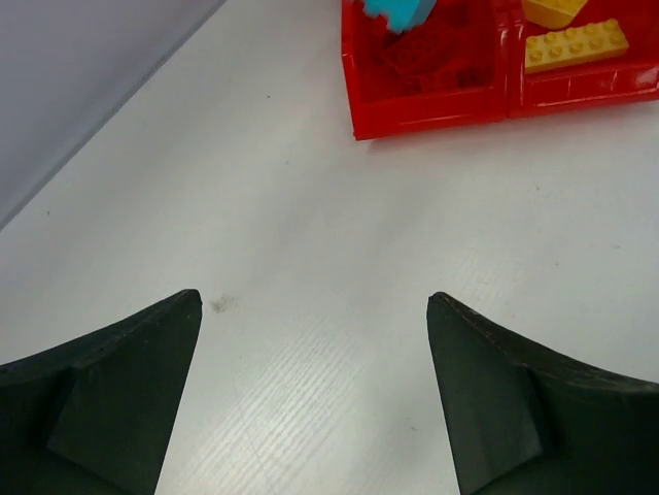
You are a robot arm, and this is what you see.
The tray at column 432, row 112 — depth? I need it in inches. 12.4 inches.
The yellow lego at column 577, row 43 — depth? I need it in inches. 13.2 inches.
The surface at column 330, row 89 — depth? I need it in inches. 15.4 inches.
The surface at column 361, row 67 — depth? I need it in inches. 12.8 inches.
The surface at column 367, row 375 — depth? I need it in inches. 11.5 inches.
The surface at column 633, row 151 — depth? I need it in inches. 12.2 inches.
